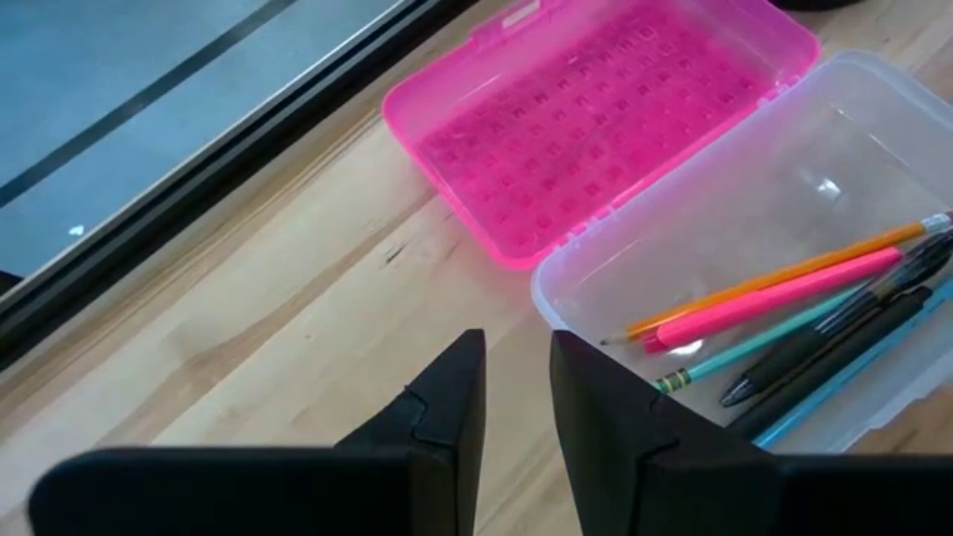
If the image were flipped horizontally, which would be further left, the light blue pencil @ (682, 377) or the orange pencil @ (836, 258)?
Answer: the orange pencil
If the pink pen @ (709, 320) started tipping sideways toward the black pen @ (925, 259), which side of the pink pen @ (709, 320), right or left as the camera sees it, would need a brace?
Answer: right
With sorted(objs, key=lambda o: o.x), would the orange pencil @ (836, 258) appear before or after a detection at the image's centre column?
Answer: after
If the gripper moved sideways into the light blue pencil @ (682, 377), which side of the gripper, left or right, would lead into the contact, as the camera sees it?
Answer: right
Which side of the black pen @ (925, 259) is the midpoint between the black pen @ (925, 259) and the pink pen @ (709, 320), right or left?
Answer: left
